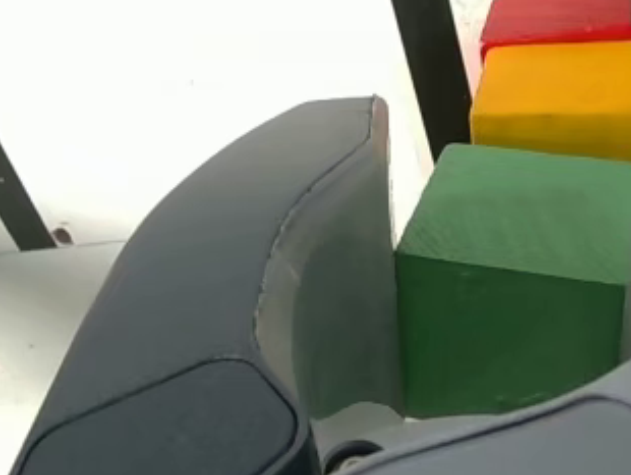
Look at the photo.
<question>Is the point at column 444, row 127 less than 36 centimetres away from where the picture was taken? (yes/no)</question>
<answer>Yes</answer>
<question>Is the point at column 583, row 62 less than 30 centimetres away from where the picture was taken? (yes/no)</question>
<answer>Yes</answer>
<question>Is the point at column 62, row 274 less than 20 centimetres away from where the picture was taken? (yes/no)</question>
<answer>No</answer>
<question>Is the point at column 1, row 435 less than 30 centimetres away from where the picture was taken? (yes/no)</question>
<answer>No</answer>
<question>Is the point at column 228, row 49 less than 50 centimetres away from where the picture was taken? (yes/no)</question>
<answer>Yes</answer>
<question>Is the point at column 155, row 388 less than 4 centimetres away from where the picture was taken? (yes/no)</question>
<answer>No</answer>
